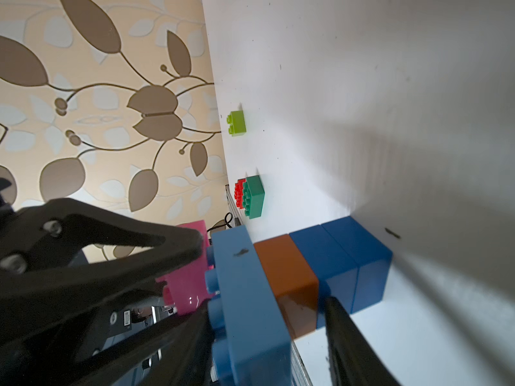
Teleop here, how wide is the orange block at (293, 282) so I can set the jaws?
1.7 centimetres

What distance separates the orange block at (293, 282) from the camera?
8.1 centimetres

